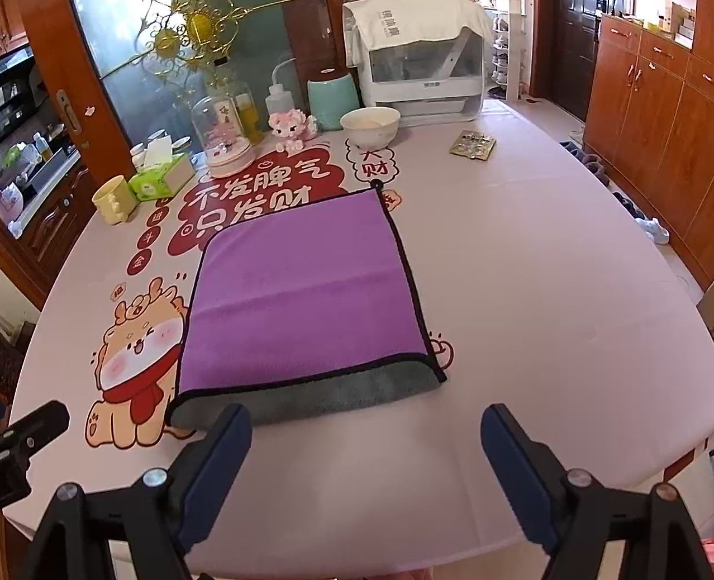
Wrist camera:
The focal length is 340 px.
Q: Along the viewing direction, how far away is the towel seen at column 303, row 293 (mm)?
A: approx. 412 millimetres
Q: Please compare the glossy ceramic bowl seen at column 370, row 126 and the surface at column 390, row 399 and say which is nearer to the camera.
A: the surface at column 390, row 399
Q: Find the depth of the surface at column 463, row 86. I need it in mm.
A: approx. 598 millimetres
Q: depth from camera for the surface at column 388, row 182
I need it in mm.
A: approx. 546 millimetres
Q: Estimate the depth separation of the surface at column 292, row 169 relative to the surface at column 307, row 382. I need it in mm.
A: approx. 295 millimetres
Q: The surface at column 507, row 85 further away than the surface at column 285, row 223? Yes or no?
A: yes
